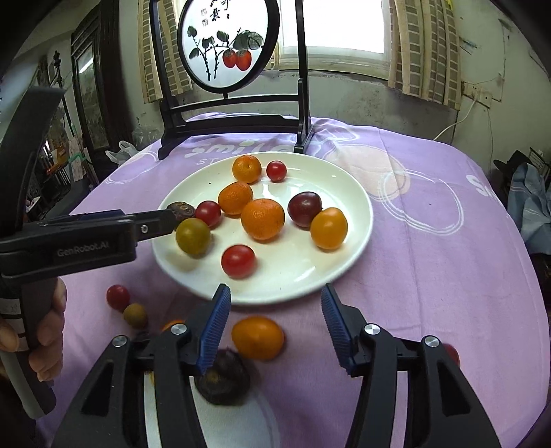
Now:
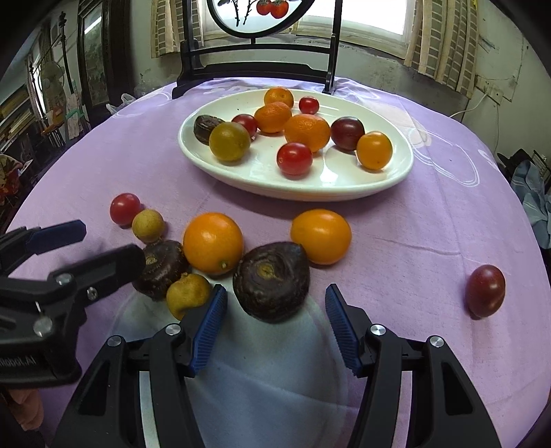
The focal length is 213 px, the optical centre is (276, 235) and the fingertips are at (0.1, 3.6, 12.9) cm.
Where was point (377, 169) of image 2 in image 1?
[333, 249]
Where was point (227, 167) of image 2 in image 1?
[192, 262]
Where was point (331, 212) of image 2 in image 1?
[266, 322]
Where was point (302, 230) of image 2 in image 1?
[240, 337]
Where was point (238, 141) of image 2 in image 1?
[197, 242]
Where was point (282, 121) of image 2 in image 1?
[241, 205]
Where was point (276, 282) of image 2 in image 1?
[221, 383]
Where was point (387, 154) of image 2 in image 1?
[341, 233]
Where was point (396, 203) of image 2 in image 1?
[351, 283]
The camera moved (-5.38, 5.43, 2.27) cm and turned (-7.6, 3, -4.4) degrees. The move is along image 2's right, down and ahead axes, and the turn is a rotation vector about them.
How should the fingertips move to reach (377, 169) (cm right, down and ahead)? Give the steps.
Match in image 1: (333, 249)
Lens distortion: too large to triangulate
Estimated depth ≈ 18.5 cm
Right of the camera ≈ 9.9 cm
Down from the camera ≈ -6.4 cm
Offset = (right, down, depth) - fingertips = (9.9, -6.4, 18.5) - (0.1, 3.6, 12.9) = (9.8, -10.0, 5.6) cm
Would closing now pinch that exact spot? no
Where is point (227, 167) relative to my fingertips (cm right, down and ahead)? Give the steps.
Match in image 1: (192, 262)
Lens distortion: too large to triangulate
Estimated depth ≈ 18.3 cm
Right of the camera ≈ -4.4 cm
Down from the camera ≈ -6.1 cm
Offset = (right, down, depth) - fingertips = (-4.4, -6.1, 18.3) - (0.1, 3.6, 12.9) = (-4.5, -9.7, 5.4) cm
Would closing now pinch that exact spot? no
